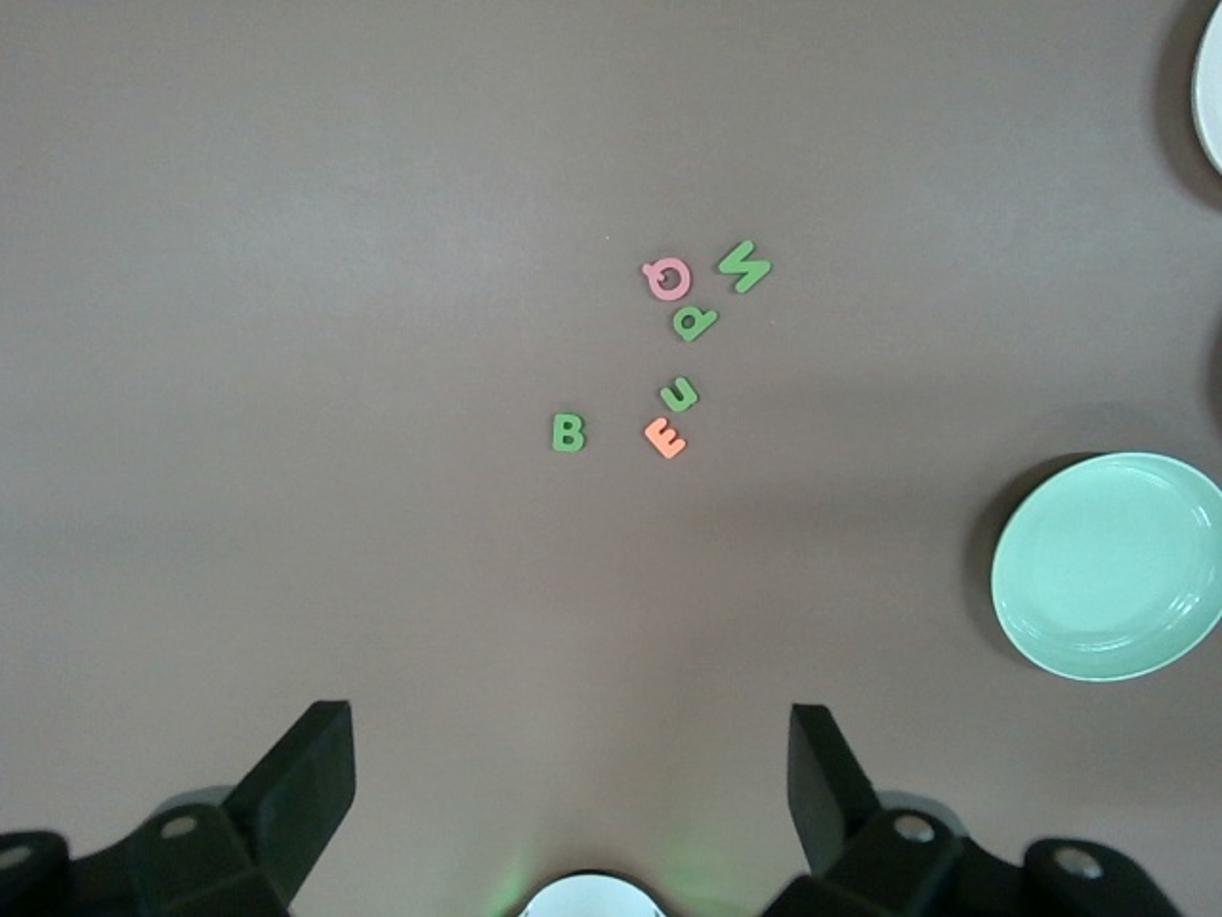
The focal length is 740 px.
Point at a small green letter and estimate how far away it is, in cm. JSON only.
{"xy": [566, 425], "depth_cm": 61.4}
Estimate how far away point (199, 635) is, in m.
0.670
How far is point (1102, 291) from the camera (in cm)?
57.9
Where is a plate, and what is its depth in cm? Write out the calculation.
Location: (1110, 554)
Edge pixels: (1106, 455), (1106, 681)
Apparent size = 681 - 455 = 226 px
Physical size: about 19.6 cm
Distance from the camera = focal length * physical size / apparent size = 740 * 19.6 / 226 = 64.2 cm
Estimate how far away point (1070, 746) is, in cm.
66.4
